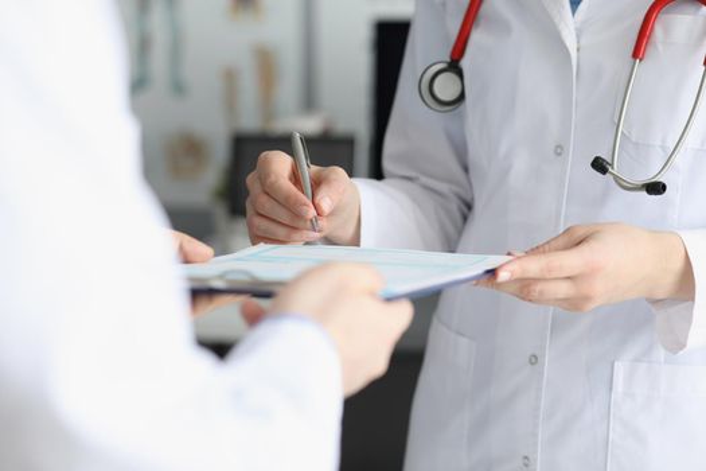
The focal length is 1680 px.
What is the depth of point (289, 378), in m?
1.12
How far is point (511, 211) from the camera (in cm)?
173.3
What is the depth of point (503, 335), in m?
1.75
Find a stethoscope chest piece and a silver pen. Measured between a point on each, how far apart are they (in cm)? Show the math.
Stethoscope chest piece: pixel (443, 86), depth ≈ 181.7 cm
Silver pen: pixel (304, 171), depth ≈ 164.3 cm
Offset in the image plane ≈ 17.5 cm
Depth offset = 181.7 − 164.3 = 17.4 cm
Straight-line distance = √(offset in the image plane² + depth offset²) = √(17.5² + 17.4²) = 24.7 cm
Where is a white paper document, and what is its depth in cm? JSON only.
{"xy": [297, 260], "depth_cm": 135.1}
